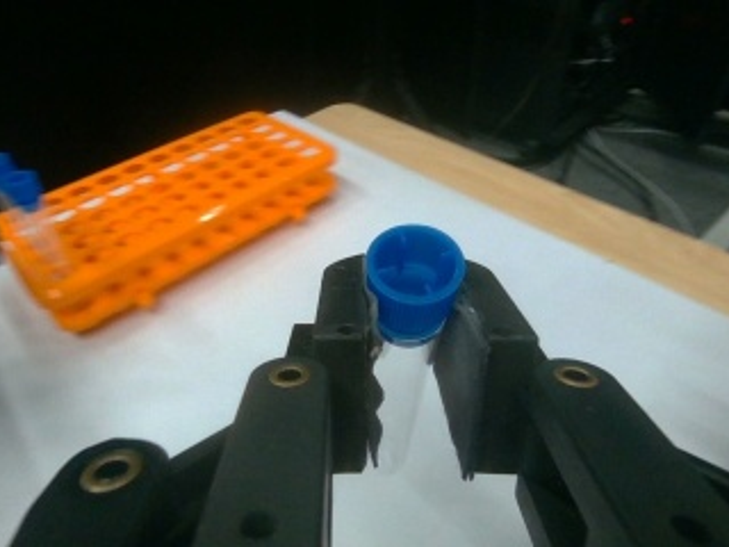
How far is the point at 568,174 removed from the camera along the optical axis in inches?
62.71

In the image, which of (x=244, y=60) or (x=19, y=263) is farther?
(x=244, y=60)

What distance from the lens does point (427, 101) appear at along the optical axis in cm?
154.2

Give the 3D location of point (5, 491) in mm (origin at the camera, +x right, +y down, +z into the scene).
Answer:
(-187, 113, 252)

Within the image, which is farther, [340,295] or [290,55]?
[290,55]

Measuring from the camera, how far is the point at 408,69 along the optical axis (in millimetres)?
1505

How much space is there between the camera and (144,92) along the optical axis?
0.991 metres

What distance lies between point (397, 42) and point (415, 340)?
5.068 feet

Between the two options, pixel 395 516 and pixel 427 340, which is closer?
pixel 427 340

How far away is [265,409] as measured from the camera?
0.206ft

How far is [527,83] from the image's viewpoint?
142.0 centimetres

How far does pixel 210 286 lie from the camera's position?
36.2 centimetres

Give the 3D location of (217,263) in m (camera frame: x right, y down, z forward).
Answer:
(-0.114, -0.008, 0.381)

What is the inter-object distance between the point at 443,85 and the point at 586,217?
117.3 centimetres

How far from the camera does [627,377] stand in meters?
0.288

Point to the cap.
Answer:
(415,279)

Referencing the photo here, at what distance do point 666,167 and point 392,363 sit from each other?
1.811 m

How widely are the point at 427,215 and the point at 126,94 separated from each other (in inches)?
31.84
